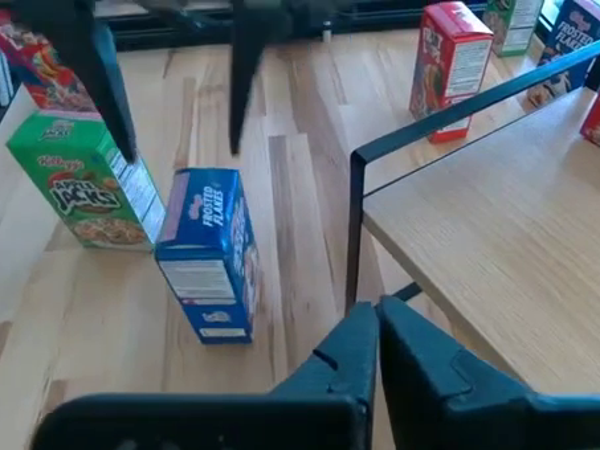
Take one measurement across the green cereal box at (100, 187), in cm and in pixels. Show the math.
Real size ≈ 13.4 cm
Edge pixels: (43, 113), (148, 250)
Apparent size = √((148 − 43)² + (250 − 113)²) = 173 px
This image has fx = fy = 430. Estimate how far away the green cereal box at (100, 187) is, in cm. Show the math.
Depth = focal length × real size ÷ apparent size = 430 × 13.4 ÷ 173 = 33.3 cm
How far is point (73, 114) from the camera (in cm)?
31.5
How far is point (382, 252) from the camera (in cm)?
39.4
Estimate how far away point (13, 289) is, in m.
0.367
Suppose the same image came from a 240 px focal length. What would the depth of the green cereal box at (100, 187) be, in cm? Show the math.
Depth = focal length × real size ÷ apparent size = 240 × 13.4 ÷ 173 = 18.6 cm
